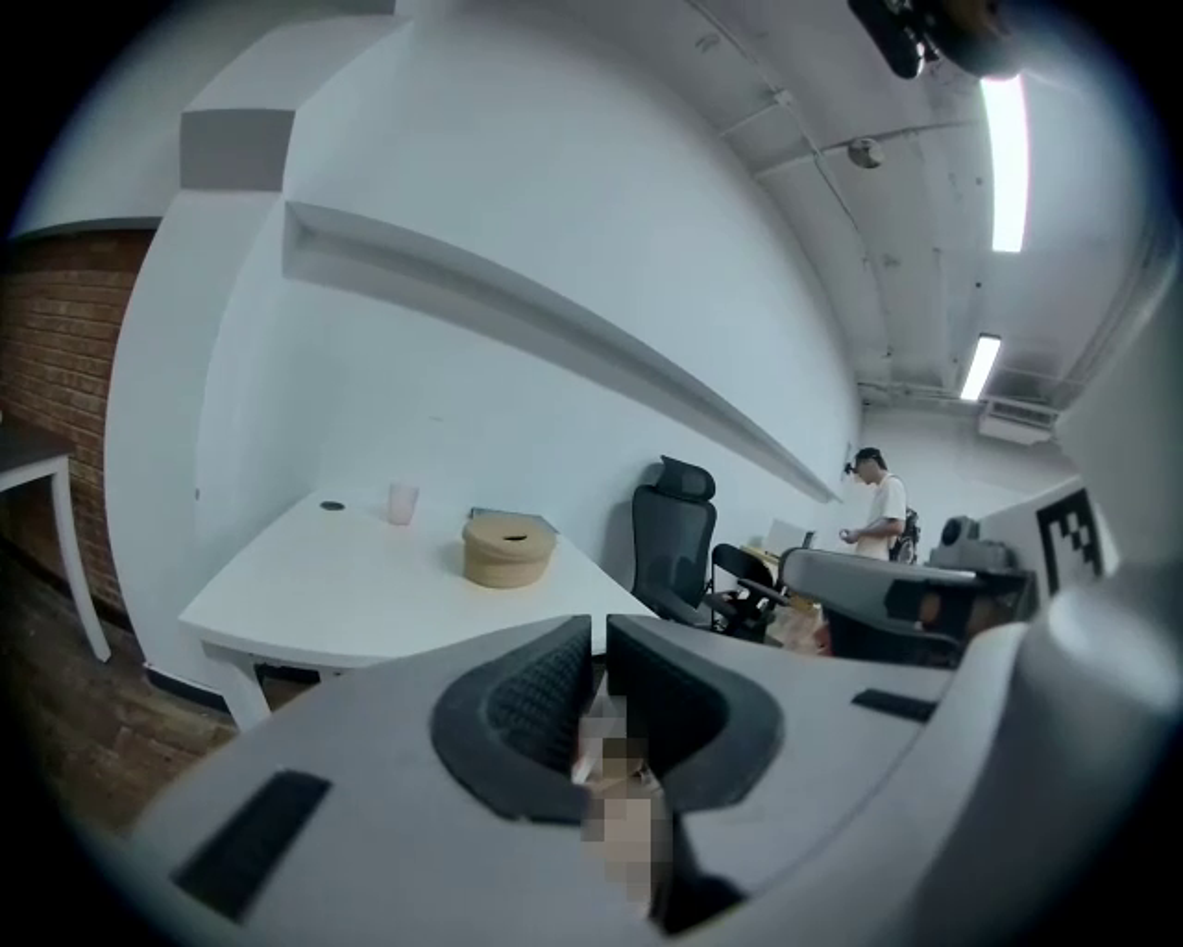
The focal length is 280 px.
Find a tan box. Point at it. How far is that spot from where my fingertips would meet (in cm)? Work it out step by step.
Where the fingertips would meet: pixel (613, 600), depth: about 11.0 cm
Tan box: pixel (509, 553), depth: about 51.7 cm
Ahead = object depth - fingertip depth = 51.7 - 11.0 = 40.7 cm
Right of the fingertips: about -17.4 cm
Down from the fingertips: about 10.5 cm
Straight-line distance = sqrt(ahead^2 + right^2 + down^2) = sqrt(40.7^2 + (-17.4)^2 + 10.5^2) = 45.5 cm
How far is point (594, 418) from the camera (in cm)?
106.4
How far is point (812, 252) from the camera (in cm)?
161.2
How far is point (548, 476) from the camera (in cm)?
100.4
